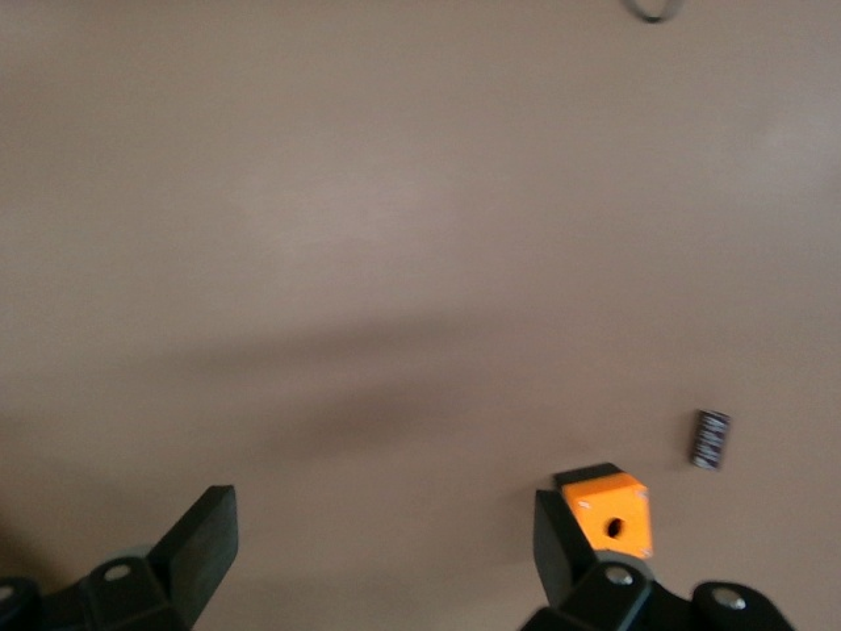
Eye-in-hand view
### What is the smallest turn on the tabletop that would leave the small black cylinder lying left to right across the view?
71°

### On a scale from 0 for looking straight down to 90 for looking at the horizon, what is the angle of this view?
10°

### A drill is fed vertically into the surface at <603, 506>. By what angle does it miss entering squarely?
4°

